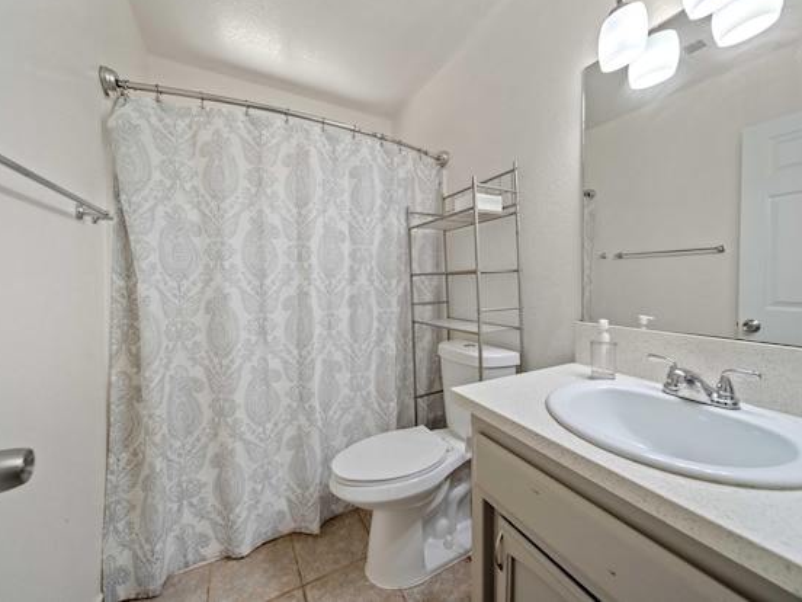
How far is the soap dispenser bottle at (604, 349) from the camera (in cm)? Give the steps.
Endpoints: (602, 319), (602, 379)
True size: about 17.9 cm
Size in the image = 379 - 319 = 60 px
Focal length: about 320 px
Distance from the camera = focal length * true size / size in the image = 320 * 17.9 / 60 = 95.5 cm
